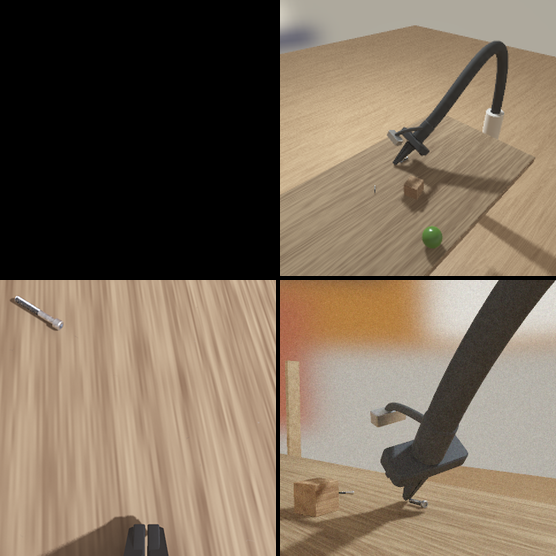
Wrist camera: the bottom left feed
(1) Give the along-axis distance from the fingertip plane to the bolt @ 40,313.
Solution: about 79mm
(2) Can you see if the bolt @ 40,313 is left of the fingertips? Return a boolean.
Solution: true
